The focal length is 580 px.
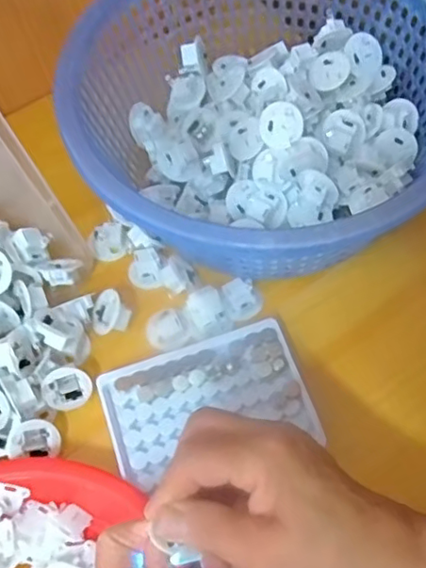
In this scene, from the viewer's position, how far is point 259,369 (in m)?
0.390

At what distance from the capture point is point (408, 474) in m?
0.360

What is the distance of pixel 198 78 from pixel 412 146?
0.185 meters

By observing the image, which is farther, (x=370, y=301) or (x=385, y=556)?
(x=370, y=301)

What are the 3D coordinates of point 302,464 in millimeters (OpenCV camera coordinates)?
(40, 82, 255)

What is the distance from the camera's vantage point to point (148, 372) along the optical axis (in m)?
0.393

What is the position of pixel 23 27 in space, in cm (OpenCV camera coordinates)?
(-15.0, -20.2, 50.3)

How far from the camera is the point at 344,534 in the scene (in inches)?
9.43

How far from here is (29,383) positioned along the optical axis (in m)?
0.388

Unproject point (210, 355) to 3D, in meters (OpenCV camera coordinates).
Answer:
(-0.002, 0.050, 0.397)

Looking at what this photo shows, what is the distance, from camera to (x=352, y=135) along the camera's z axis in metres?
0.440

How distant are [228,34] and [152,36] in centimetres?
6.8

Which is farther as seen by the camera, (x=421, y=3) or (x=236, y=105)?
(x=236, y=105)

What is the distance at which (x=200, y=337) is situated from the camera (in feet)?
1.375

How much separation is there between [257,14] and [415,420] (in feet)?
1.156

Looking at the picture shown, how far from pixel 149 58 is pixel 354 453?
34.7cm

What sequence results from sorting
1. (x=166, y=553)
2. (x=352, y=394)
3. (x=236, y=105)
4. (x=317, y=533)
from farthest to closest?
(x=236, y=105)
(x=352, y=394)
(x=166, y=553)
(x=317, y=533)

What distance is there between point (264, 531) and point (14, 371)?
0.212 m

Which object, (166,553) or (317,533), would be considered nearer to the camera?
(317,533)

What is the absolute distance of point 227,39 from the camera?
1.687ft

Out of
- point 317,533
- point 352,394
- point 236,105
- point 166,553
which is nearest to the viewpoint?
point 317,533

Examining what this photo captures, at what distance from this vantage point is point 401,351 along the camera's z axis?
0.410m

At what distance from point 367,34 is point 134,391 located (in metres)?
0.332
